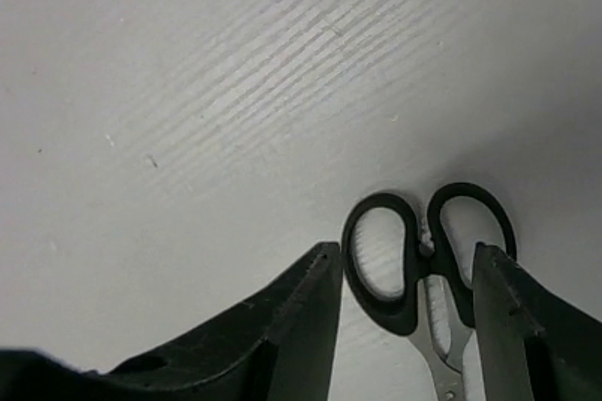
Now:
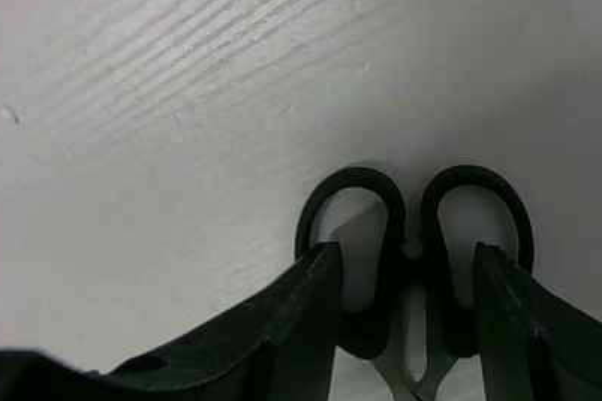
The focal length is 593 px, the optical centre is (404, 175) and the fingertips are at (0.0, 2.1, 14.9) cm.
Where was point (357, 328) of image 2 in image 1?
[394, 310]
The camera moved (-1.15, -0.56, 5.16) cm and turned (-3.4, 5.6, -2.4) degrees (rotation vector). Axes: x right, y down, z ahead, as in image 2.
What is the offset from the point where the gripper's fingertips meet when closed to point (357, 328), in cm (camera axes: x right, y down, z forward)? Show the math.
In image 1: (394, 310)
Lens distortion: small
Without the rotation = (394, 310) rotated by (3.4, -5.6, 2.4) degrees = (331, 272)
Disparity in y = 272 − 328 = -56 px
Pixels from centre = 272 − 175 = 97 px
Depth = (focal length × move down − pixels from centre × move ahead) / disparity = (593 × (-0.56) − 97 × 5.16) / (-56) = (-332.08 − 500.52) / (-56) = -832.6 / (-56) = 14.9 cm
Right of the camera = (x − centre x) × depth / focal length = (357 − 404) × 14.9 / 593 = -1.2 cm
Down from the camera = (y − centre y) × depth / focal length = (328 − 175) × 14.9 / 593 = 3.8 cm
From the fingertips = (right, down, depth) − fingertips = (-1.2, 3.8, 14.9) − (0.0, 2.1, 14.9) = (-1.2, 1.7, 0.0) cm
Between the fingers? maybe
